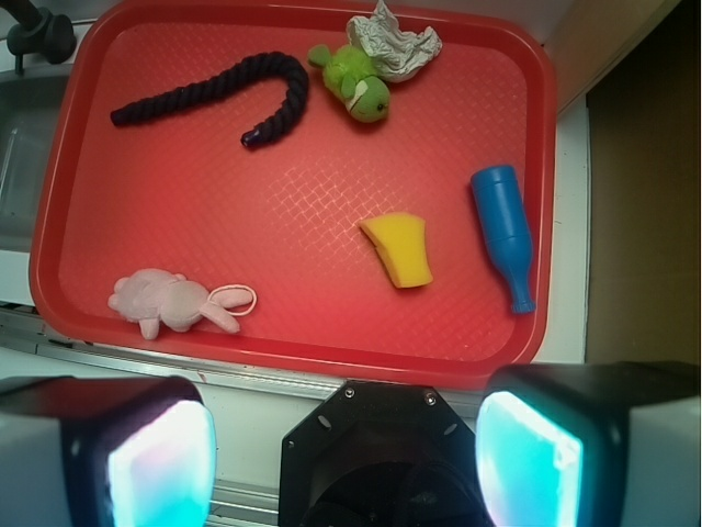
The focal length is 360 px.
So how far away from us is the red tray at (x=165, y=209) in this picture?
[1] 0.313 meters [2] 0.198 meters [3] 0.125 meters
[1]

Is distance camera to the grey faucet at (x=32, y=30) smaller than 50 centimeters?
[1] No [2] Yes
[2]

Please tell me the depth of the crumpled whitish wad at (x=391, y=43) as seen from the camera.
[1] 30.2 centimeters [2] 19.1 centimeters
[1]

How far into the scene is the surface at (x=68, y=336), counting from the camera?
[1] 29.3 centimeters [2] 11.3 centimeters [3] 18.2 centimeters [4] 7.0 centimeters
[1]

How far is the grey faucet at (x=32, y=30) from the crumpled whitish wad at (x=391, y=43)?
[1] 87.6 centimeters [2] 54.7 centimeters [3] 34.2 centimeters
[3]

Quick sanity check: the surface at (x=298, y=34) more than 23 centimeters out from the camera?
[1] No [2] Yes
[2]

